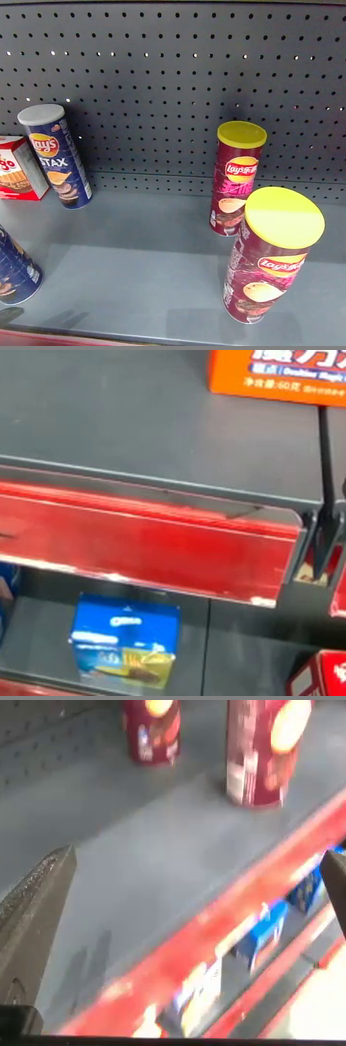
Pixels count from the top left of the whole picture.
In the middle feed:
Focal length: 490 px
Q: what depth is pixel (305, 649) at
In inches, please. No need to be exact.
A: approximately 24 inches
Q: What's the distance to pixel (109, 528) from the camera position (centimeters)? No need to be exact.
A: approximately 20 centimeters
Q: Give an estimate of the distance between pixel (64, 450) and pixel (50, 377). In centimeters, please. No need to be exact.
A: approximately 5 centimeters
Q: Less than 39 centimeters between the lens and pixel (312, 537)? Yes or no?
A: yes
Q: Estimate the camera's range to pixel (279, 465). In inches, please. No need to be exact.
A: approximately 8 inches
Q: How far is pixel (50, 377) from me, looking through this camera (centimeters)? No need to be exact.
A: approximately 23 centimeters
